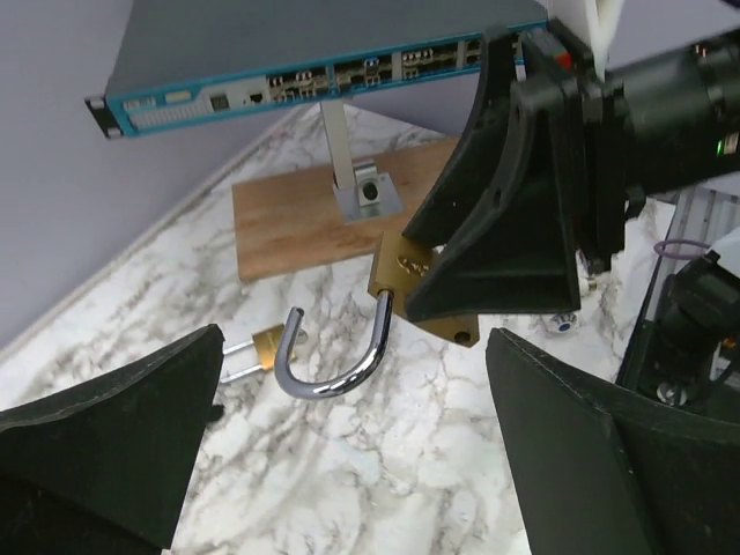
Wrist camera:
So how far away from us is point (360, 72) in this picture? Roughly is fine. 18 inches from the camera.
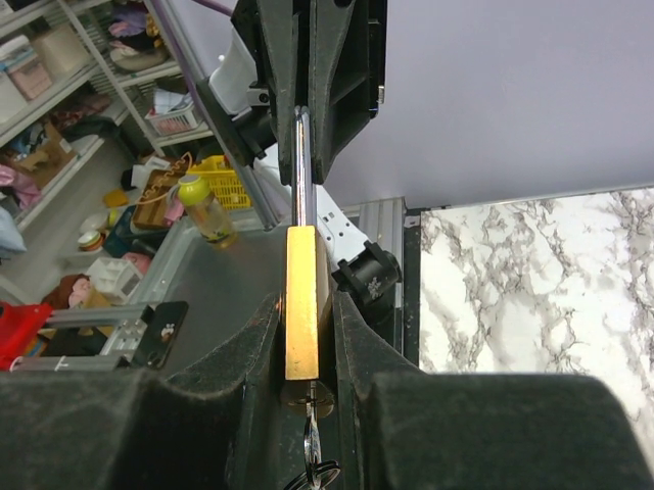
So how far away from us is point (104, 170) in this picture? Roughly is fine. 100 inches from the camera.
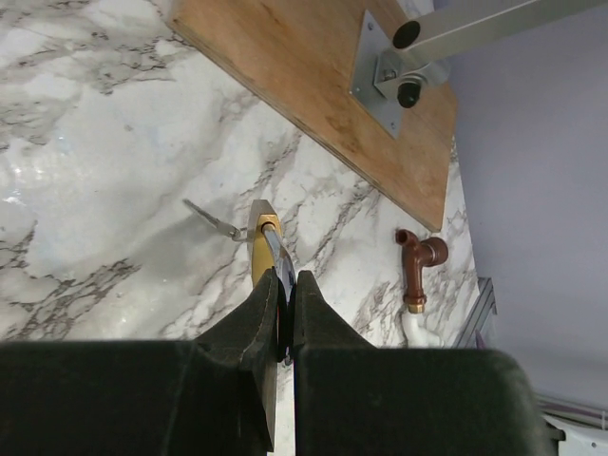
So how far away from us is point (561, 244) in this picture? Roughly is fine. 25 inches from the camera.
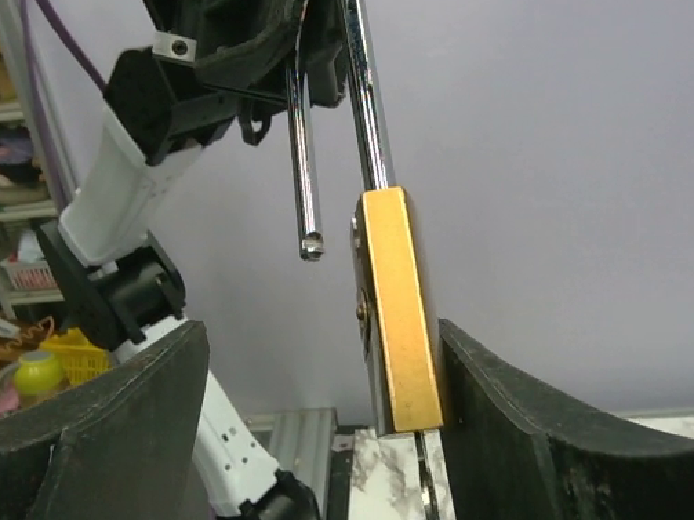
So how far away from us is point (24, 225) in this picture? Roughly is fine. 89 inches from the camera.
